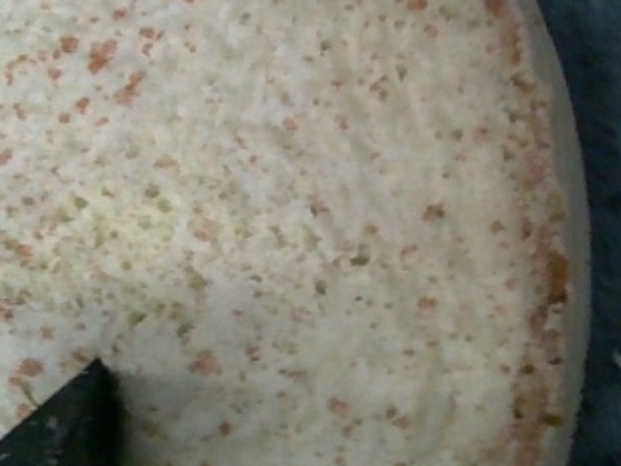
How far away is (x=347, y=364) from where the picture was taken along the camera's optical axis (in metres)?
0.09

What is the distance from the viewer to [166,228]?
9.8 centimetres

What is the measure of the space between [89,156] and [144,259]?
0.01 m

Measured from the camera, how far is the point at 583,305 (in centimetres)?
8.6

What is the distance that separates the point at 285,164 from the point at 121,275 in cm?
2.5

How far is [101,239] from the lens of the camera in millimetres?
100

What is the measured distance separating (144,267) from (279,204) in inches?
0.76

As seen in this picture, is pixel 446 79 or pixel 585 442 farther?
pixel 585 442

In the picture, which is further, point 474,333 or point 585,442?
point 585,442

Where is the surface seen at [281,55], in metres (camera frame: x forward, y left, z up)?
(0.093, 0.003, 0.021)

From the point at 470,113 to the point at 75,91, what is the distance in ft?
0.16

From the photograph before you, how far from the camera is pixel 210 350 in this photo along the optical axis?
9.7 centimetres

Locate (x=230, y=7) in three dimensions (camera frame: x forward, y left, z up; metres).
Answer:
(0.094, 0.009, 0.027)

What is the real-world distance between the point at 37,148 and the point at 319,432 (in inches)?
1.97

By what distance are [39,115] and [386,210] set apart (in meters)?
0.05

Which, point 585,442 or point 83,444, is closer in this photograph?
point 83,444

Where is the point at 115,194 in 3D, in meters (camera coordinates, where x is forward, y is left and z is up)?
(0.099, 0.024, 0.005)

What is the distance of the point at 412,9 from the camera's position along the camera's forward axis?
0.09m

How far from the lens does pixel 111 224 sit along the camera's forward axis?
100 mm

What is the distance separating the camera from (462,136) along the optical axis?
0.283 feet

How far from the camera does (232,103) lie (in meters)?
0.09
